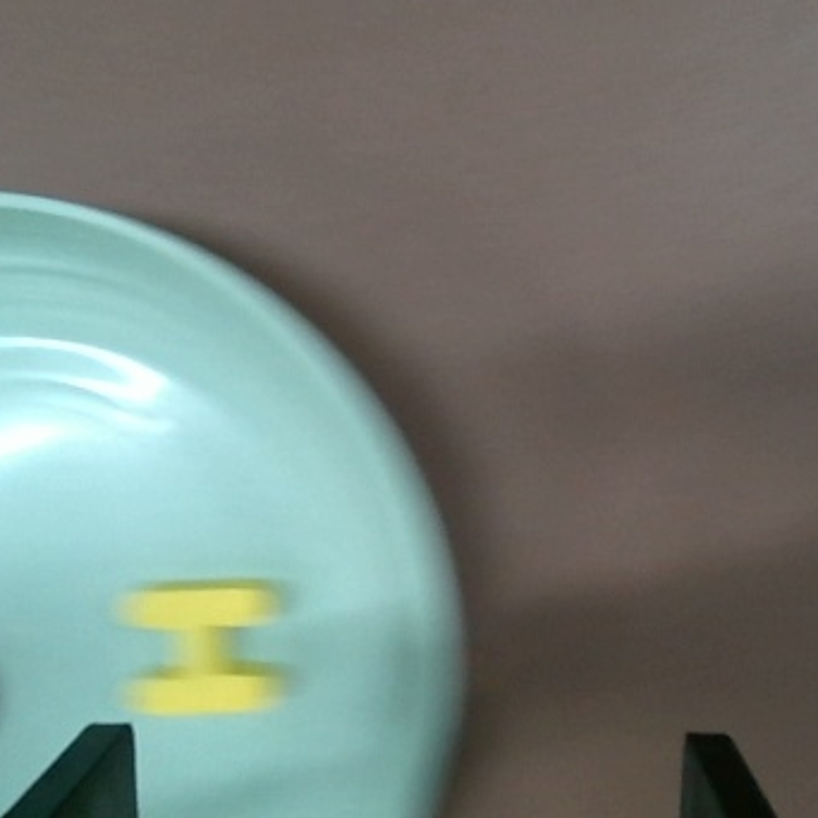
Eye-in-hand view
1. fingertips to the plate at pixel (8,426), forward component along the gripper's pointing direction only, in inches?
2.3 in more.
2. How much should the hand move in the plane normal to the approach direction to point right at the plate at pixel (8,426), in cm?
Go 9.8 cm to the left and 5.7 cm up.
